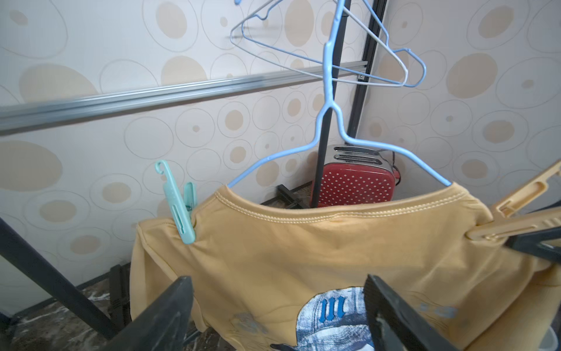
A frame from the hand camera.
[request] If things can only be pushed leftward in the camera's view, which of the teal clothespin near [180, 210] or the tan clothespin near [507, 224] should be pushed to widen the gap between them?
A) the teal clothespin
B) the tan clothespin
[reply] A)
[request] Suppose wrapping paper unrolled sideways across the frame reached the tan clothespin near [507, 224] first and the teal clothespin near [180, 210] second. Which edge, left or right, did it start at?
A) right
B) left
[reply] A)
